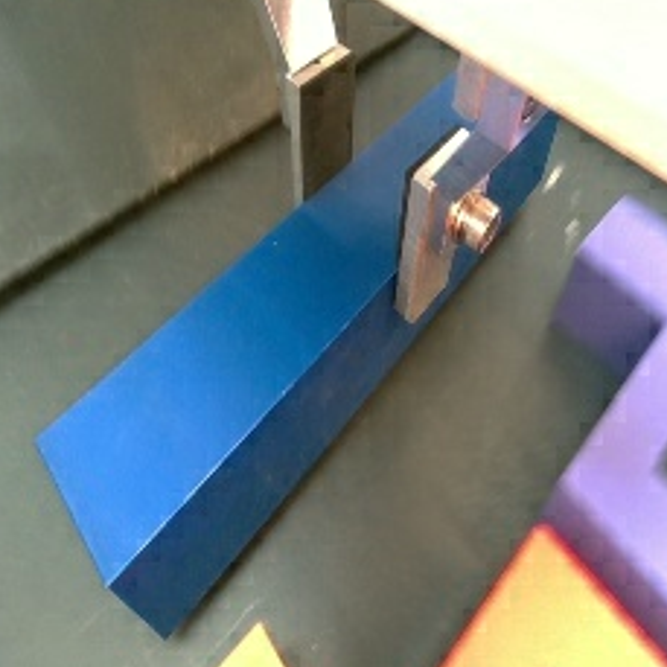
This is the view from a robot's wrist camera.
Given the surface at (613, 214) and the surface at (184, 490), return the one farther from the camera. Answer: The surface at (613, 214) is deeper.
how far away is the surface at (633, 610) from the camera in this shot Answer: Close to 117 mm.
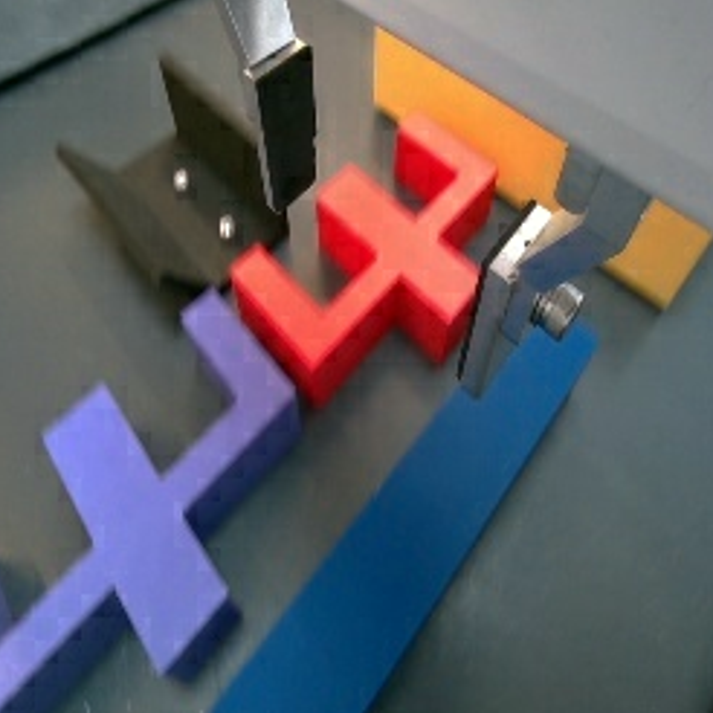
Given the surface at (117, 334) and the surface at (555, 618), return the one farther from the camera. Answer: The surface at (117, 334) is deeper.
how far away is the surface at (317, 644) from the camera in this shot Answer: Close to 156 mm.
